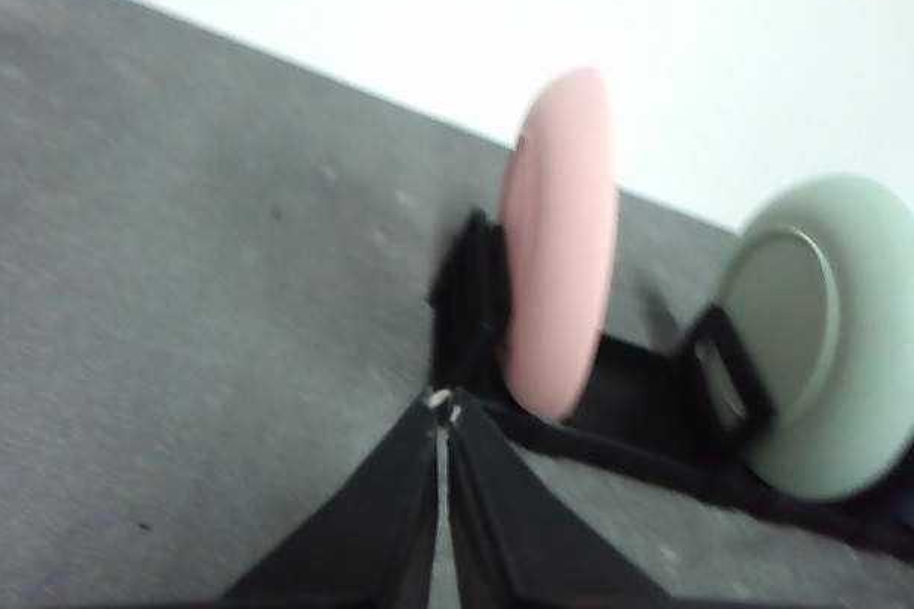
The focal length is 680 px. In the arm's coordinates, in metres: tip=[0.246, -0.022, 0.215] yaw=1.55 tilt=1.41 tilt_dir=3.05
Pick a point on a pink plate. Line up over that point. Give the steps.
Pink plate: pixel (560, 246)
Going straight down, the gripper lands: below the picture
Gap right in the picture ≈ 0.079 m
Gap up in the picture ≈ 0.185 m
Picture right, in the arm's axes = (cos(yaw), sin(yaw)) = (cos(1.55), sin(1.55)) = (0.021, 1.000)
Picture up, in the arm's axes = (-sin(yaw), cos(yaw)) = (-1.000, 0.021)
Move = gap right × picture right + gap up × picture up = 0.079 × (0.021, 1.000) + 0.185 × (-1.000, 0.021) = (-0.183, 0.083) m
Goal = tip + move = (0.246, -0.022) + (-0.183, 0.083) = (0.063, 0.061) m
Distance to move = √((-0.183)² + 0.083²) = 0.201 m
Lined up before the move (within 0.02 m)? 0.201 ≥ 0.02, so no
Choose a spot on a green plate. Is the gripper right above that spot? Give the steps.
Green plate: pixel (819, 339)
Going straight down, the gripper lands: below the picture
Gap right in the picture ≈ 0.239 m
Gap up in the picture ≈ 0.199 m
Picture right, in the arm's axes = (cos(yaw), sin(yaw)) = (cos(1.55), sin(1.55)) = (0.021, 1.000)
Picture up, in the arm's axes = (-sin(yaw), cos(yaw)) = (-1.000, 0.021)
Move = gap right × picture right + gap up × picture up = 0.239 × (0.021, 1.000) + 0.199 × (-1.000, 0.021) = (-0.194, 0.243) m
Goal = tip + move = (0.246, -0.022) + (-0.194, 0.243) = (0.052, 0.221) m
Distance to move = √((-0.194)² + 0.243²) = 0.311 m
Lined up (within 0.02 m)? 0.311 ≥ 0.02, so no
